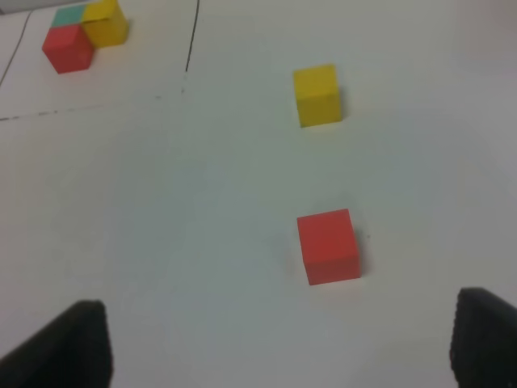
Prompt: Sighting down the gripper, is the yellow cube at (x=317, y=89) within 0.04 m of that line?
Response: No.

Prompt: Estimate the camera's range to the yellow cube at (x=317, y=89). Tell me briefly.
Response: Approximately 0.458 m.

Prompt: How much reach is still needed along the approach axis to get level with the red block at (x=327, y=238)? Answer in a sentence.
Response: That'd be 0.226 m.

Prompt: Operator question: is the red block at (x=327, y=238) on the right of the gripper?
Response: Yes.

